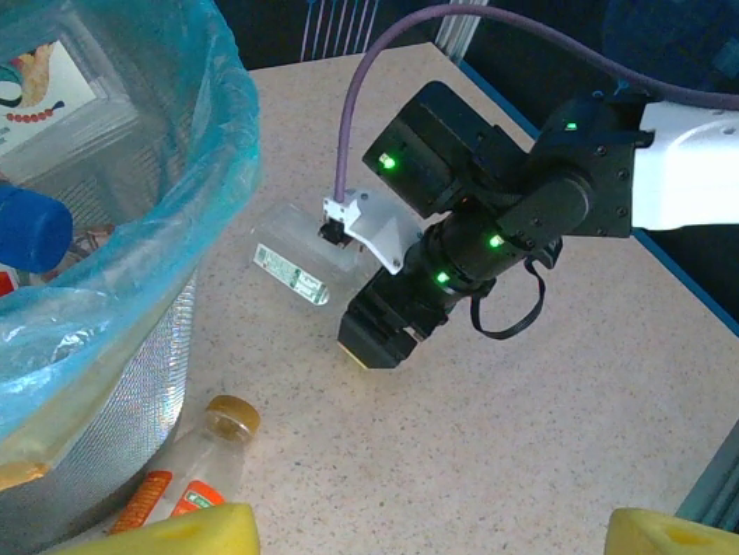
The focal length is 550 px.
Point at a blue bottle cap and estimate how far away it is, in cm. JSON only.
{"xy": [23, 227], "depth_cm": 20.2}
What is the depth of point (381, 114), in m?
0.718
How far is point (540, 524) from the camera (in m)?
0.476
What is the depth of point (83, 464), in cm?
25.9
